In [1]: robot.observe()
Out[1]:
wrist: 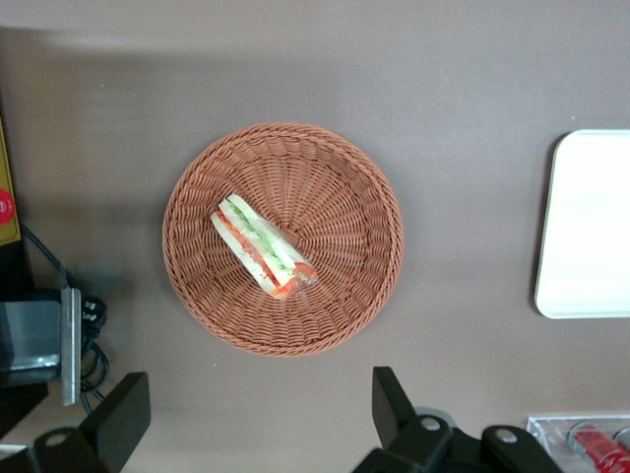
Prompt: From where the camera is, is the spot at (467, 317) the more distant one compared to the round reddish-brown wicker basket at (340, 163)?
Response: Yes

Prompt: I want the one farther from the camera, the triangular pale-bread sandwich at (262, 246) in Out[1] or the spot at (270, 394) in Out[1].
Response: The spot at (270, 394) in Out[1]

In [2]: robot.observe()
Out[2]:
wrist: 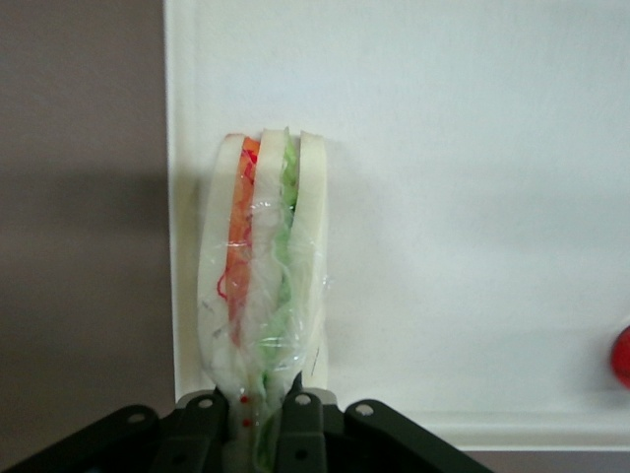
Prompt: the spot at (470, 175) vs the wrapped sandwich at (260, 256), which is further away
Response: The spot at (470, 175)

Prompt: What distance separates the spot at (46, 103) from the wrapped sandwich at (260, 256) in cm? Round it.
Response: 14 cm

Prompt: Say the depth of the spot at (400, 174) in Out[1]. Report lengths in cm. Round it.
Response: 51 cm

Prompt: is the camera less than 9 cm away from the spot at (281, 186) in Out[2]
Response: No

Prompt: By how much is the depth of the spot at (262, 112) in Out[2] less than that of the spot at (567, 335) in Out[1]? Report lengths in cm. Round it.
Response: 38 cm

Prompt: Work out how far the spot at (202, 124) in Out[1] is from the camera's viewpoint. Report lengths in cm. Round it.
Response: 49 cm

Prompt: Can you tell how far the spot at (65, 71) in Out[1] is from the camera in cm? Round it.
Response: 47 cm

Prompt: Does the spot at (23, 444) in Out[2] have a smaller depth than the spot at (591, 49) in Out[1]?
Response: Yes

